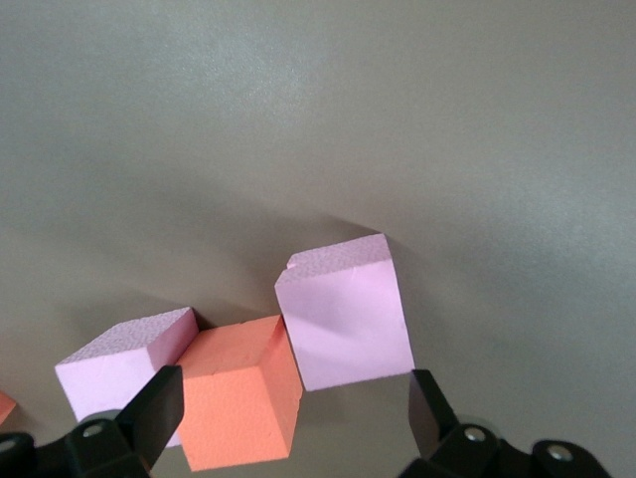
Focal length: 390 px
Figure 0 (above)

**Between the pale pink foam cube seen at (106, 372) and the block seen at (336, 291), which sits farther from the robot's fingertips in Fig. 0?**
The pale pink foam cube.

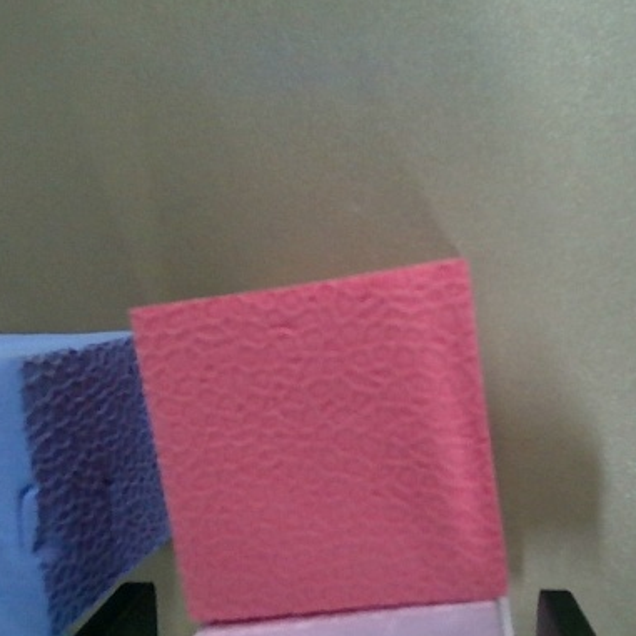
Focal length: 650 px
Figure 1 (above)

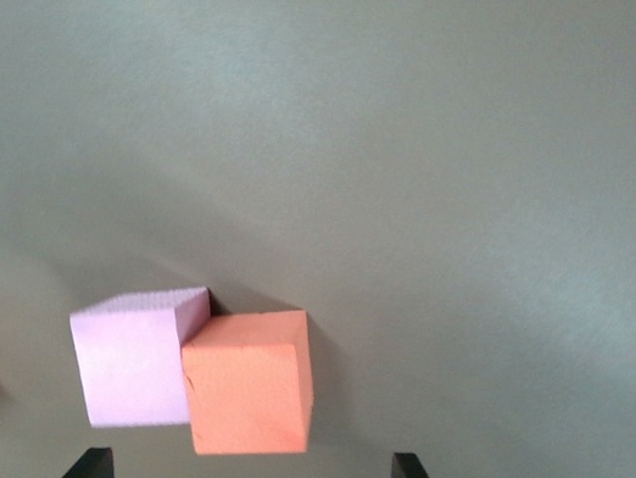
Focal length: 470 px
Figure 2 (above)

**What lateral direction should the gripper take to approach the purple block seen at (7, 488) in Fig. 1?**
Left.

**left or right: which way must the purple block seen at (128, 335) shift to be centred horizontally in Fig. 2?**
Right.

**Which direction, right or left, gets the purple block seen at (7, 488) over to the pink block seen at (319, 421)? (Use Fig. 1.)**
Right.

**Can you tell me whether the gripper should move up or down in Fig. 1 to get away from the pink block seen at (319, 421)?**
Down.

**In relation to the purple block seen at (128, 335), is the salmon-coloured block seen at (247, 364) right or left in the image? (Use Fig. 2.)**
Right.

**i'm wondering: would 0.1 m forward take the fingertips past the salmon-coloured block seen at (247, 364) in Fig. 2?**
Yes.

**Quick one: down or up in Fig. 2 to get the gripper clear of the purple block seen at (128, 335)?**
Down.

